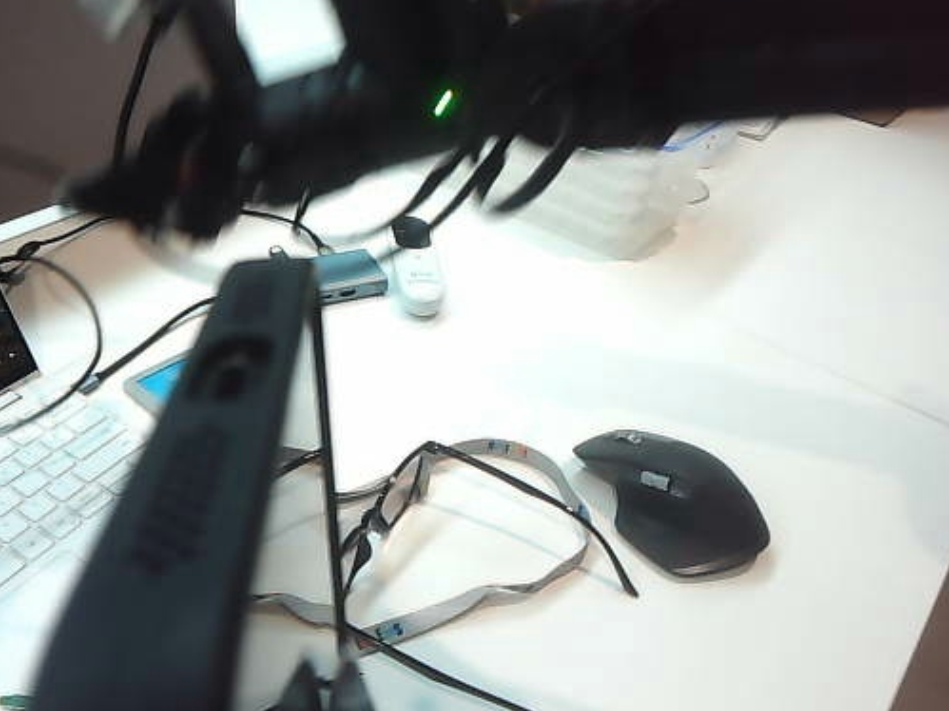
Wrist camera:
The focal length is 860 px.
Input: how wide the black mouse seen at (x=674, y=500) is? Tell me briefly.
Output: That'd be about 75 mm.
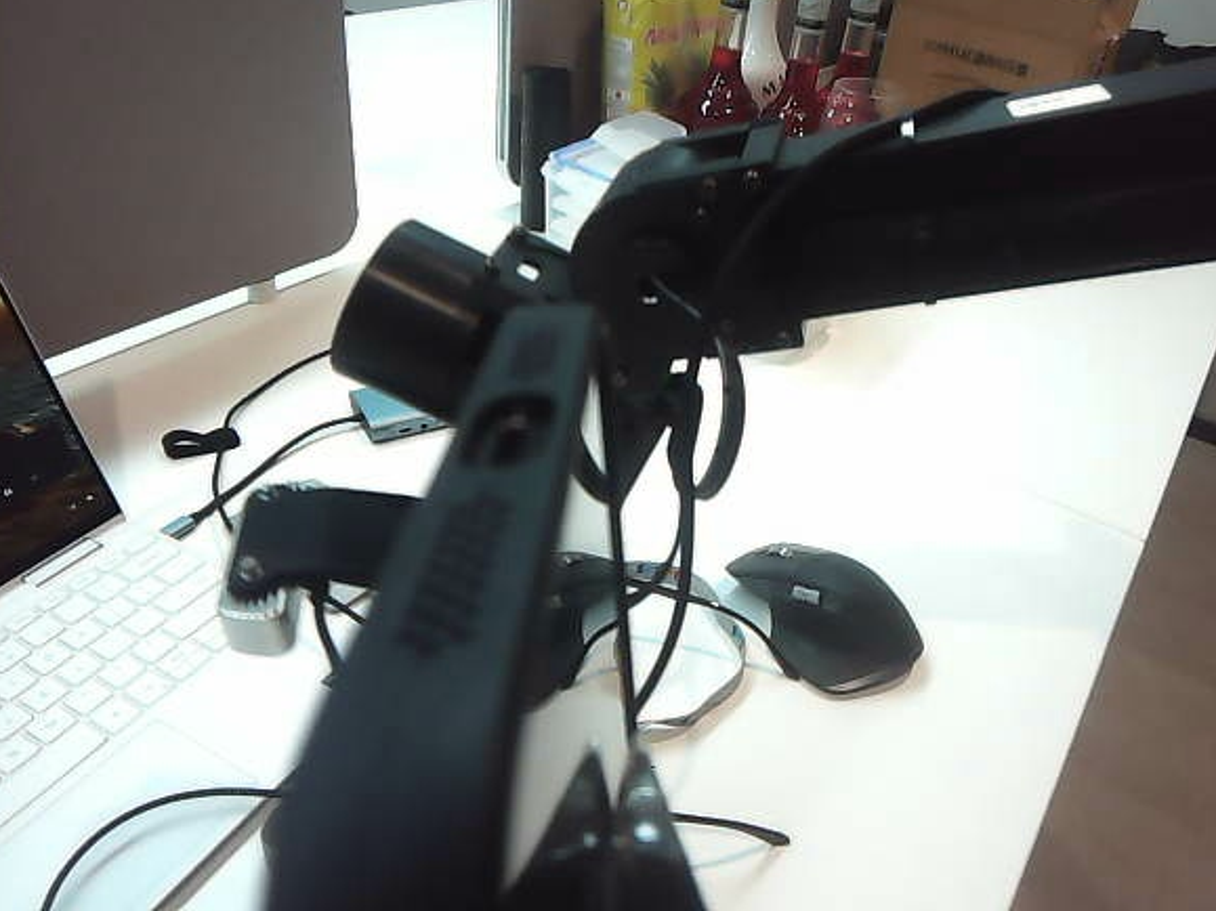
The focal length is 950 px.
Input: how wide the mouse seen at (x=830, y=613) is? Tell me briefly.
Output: That'd be about 103 mm.
